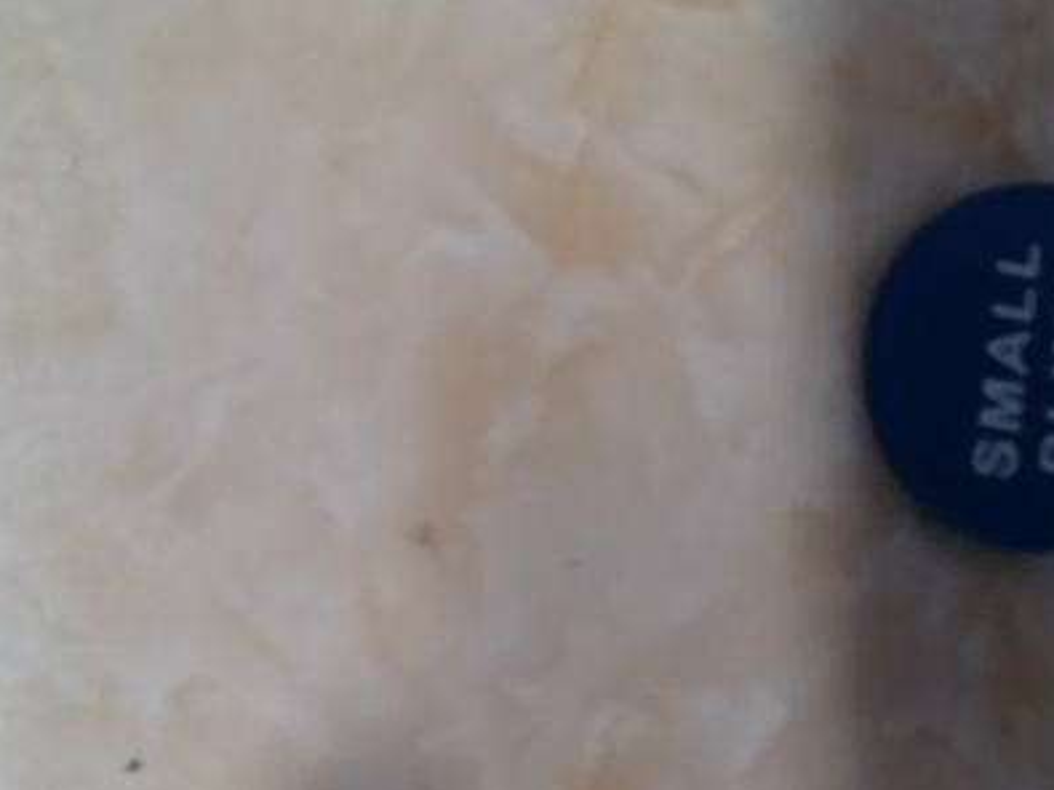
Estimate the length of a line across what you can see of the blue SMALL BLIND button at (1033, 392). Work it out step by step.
True span ≈ 4.8 cm
Opposite edges: (1033, 185), (1033, 551)
Apparent span = 551 − 185 = 366 px
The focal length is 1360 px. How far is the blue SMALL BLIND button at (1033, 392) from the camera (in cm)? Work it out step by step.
Distance = focal length × true span / apparent span = 1360 × 4.8 / 366 = 17.8 cm
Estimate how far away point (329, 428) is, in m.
0.164
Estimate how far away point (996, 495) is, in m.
0.169
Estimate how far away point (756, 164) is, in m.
0.168
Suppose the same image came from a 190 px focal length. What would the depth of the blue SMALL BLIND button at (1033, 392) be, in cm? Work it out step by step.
Distance = focal length × true span / apparent span = 190 × 4.8 / 366 = 2.5 cm
